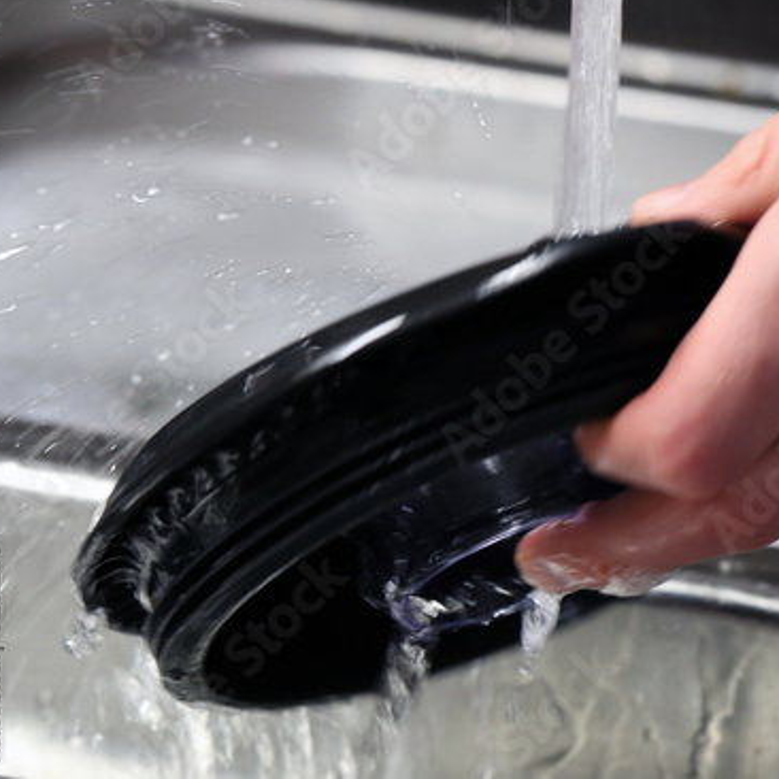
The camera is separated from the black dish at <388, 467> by 17.3 inches.
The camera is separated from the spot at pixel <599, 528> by 18.9 inches.
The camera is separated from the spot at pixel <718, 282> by 17.8 inches.
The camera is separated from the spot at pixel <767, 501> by 18.3 inches.
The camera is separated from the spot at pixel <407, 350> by 17.0 inches.
